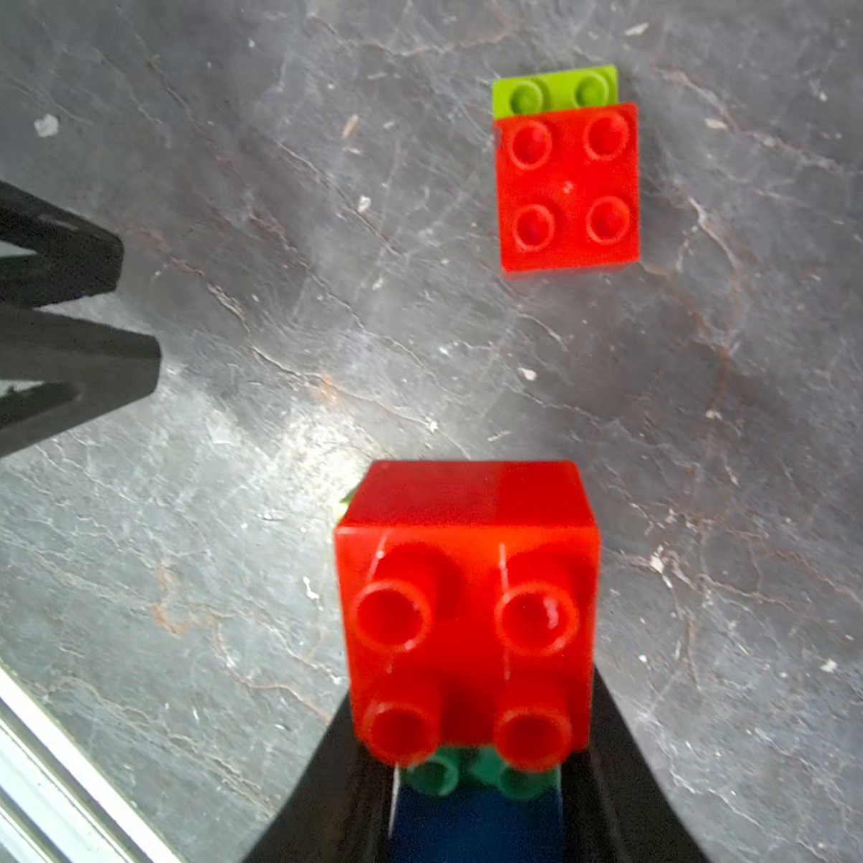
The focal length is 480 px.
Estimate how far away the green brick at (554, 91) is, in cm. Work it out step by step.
Physical size: about 3.2 cm
Endpoints: (492, 99), (617, 84)
Size in the image = sqrt((617 - 492)^2 + (99 - 84)^2) = 126 px
Distance from the camera = focal length * physical size / size in the image = 480 * 3.2 / 126 = 12.2 cm
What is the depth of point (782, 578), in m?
0.156
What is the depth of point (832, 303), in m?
0.143
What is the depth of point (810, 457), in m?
0.150
